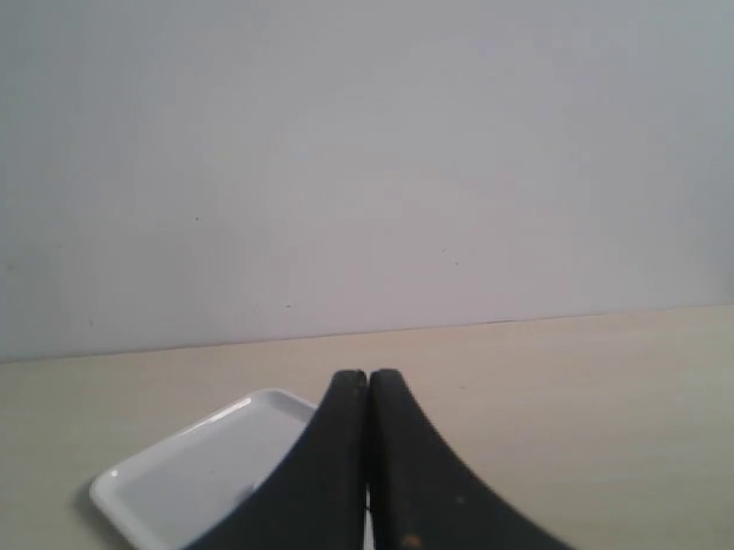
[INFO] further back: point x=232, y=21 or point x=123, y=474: point x=232, y=21
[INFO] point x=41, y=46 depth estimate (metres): 0.589
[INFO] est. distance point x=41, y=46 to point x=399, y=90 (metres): 0.371
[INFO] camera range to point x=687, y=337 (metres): 0.673
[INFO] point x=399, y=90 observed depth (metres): 0.620
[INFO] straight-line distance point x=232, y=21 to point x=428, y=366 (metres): 0.418
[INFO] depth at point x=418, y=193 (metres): 0.668
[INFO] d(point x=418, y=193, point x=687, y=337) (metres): 0.346
